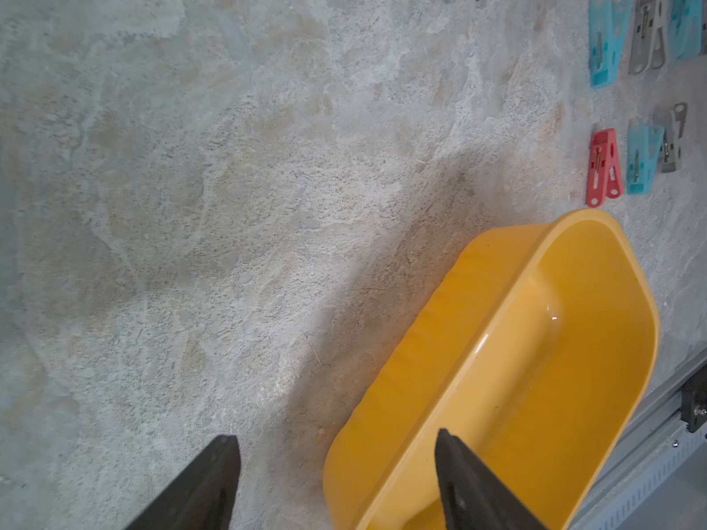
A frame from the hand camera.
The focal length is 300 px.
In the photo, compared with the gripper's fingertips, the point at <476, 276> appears higher.
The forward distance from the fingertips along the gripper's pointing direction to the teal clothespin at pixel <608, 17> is 22.4 centimetres.
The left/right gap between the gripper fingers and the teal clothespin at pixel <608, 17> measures 20.5 centimetres to the right.
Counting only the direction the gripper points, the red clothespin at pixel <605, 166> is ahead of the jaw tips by 19.4 centimetres.
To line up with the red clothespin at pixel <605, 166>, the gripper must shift right.
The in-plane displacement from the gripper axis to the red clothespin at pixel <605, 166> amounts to 21.9 centimetres to the right and 5.2 centimetres up.
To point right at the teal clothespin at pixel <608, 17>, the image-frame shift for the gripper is up.
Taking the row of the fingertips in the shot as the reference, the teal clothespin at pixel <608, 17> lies above it.
